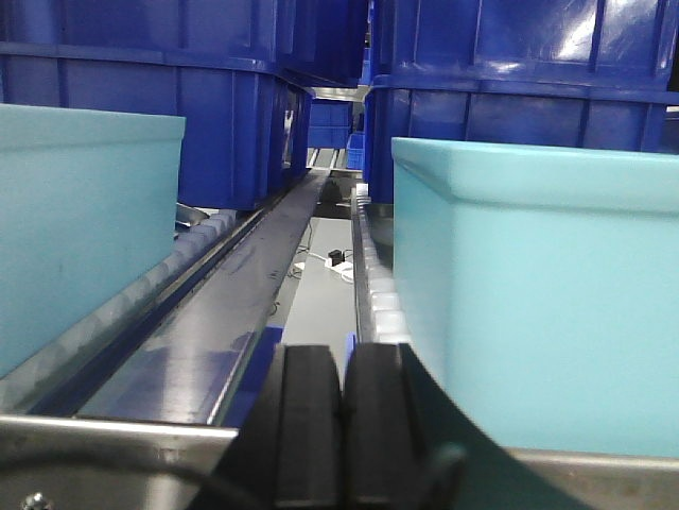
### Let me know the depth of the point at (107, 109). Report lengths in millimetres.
582 mm or so.

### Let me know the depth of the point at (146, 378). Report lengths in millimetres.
The point at (146, 378) sits about 243 mm away.

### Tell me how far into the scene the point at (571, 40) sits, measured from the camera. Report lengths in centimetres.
Estimated at 59.0 cm.

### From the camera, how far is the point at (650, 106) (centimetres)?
About 59.1 cm from the camera.

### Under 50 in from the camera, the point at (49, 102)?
yes

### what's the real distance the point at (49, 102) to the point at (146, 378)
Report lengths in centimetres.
I get 46.0 cm.

